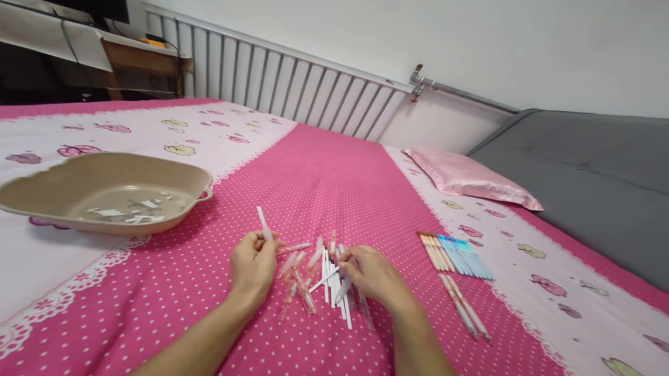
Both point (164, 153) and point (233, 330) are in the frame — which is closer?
point (233, 330)

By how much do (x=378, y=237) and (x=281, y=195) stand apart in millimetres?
279

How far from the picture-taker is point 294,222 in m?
0.421

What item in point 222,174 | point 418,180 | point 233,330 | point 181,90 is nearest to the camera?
point 233,330

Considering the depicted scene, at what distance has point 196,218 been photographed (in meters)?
0.336

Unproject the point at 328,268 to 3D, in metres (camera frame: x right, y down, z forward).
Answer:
(-0.010, 0.188, 0.331)

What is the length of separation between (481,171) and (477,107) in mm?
826

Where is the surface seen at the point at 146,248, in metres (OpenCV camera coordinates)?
(-0.278, 0.117, 0.255)

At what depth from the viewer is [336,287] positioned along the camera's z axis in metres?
0.296

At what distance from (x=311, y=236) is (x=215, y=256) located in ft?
0.592

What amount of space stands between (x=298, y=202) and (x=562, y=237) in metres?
1.084

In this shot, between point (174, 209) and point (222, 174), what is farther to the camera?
point (222, 174)

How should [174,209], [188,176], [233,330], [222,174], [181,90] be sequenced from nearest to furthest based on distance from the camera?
[233,330] → [174,209] → [188,176] → [222,174] → [181,90]

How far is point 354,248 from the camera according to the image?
31.6cm

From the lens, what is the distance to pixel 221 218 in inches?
13.98

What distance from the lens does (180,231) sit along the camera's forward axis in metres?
0.302

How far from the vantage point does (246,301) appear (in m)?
0.181

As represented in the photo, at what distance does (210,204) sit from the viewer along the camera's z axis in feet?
1.263

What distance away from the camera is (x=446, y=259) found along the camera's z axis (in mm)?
464

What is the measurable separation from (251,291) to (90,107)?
1.006 metres

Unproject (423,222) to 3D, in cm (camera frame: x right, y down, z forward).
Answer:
(26.8, 14.2, 62.1)

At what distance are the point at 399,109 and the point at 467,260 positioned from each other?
4.967 ft
